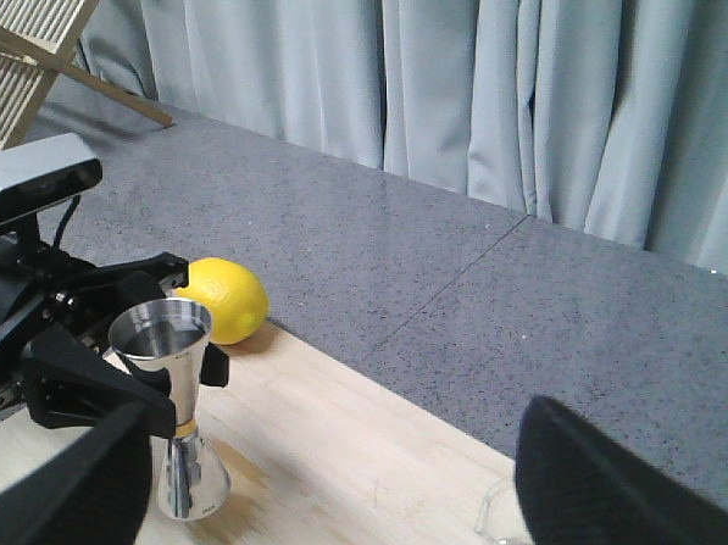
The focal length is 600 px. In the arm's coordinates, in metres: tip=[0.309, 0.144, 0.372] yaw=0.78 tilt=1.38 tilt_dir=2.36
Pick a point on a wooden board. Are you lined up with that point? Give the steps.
Wooden board: at (357, 488)
Spot straight below the gripper: below the image
Error right in the image: about -0.005 m
Error up in the image: about 0.167 m
Image right, in the arm's axes = (cos(yaw), sin(yaw)) = (cos(0.78), sin(0.78)) = (0.711, 0.703)
Image up, in the arm's axes = (-sin(yaw), cos(yaw)) = (-0.703, 0.711)
Move = error right * image right + error up * image up = -0.005 * (0.711, 0.703) + 0.167 * (-0.703, 0.711) = (-0.121, 0.115) m
Target = tip + move = (0.309, 0.144) + (-0.121, 0.115) = (0.188, 0.259) m
Distance to move = sqrt((-0.121)^2 + 0.115^2) = 0.167 m
Lined up (within 0.02 m)? 0.167 >= 0.02, so no
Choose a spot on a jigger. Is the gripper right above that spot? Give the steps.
Jigger: at (160, 335)
Spot straight below the gripper: below the image
Error right in the image: about -0.092 m
Error up in the image: about 0.153 m
Image right, in the arm's axes = (cos(yaw), sin(yaw)) = (cos(0.78), sin(0.78)) = (0.711, 0.703)
Image up, in the arm's axes = (-sin(yaw), cos(yaw)) = (-0.703, 0.711)
Move = error right * image right + error up * image up = -0.092 * (0.711, 0.703) + 0.153 * (-0.703, 0.711) = (-0.173, 0.044) m
Target = tip + move = (0.309, 0.144) + (-0.173, 0.044) = (0.136, 0.188) m
Distance to move = sqrt((-0.173)^2 + 0.044^2) = 0.179 m
Lined up (within 0.02 m)? 0.179 >= 0.02, so no
